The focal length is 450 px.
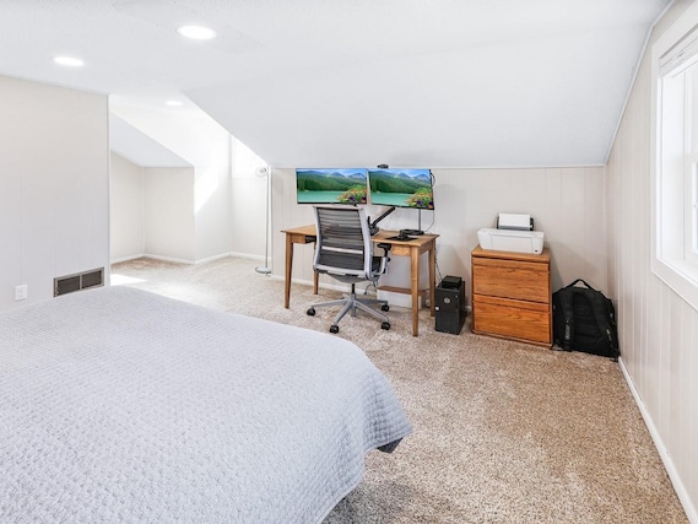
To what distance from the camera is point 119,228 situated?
5976mm

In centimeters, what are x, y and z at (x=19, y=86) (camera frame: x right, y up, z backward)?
(-244, 130, -321)

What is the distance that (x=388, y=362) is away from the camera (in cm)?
301

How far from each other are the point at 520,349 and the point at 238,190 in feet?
14.7

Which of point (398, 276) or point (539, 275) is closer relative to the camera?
point (539, 275)

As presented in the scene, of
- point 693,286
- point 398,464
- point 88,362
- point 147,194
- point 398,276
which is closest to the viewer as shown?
point 88,362

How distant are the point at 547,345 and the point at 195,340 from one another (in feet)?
8.71

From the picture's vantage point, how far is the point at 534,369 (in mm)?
2902

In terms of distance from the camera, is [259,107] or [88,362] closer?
[88,362]

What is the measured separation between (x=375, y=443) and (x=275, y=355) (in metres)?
0.45

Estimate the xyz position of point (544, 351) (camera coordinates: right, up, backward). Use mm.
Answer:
(1377, -634, -3221)

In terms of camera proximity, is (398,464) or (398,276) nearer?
(398,464)

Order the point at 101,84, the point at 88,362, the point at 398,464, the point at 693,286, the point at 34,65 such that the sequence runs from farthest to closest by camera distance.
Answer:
the point at 101,84 > the point at 34,65 > the point at 398,464 > the point at 693,286 > the point at 88,362

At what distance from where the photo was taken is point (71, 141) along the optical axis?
3579 millimetres

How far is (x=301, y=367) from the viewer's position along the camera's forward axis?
1.35 meters

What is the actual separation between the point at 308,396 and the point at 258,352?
0.30 meters

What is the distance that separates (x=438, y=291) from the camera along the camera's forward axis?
3.57 m

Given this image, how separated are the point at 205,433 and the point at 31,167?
10.8 feet

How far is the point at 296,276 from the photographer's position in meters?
5.11

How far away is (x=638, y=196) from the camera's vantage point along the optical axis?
2427 mm

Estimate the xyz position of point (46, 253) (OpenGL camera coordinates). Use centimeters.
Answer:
(-241, 7, -346)

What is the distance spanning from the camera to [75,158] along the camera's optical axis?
11.9ft

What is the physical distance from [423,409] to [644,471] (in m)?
0.97
